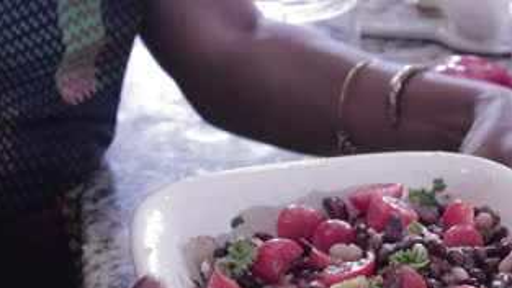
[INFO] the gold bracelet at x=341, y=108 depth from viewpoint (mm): 1147
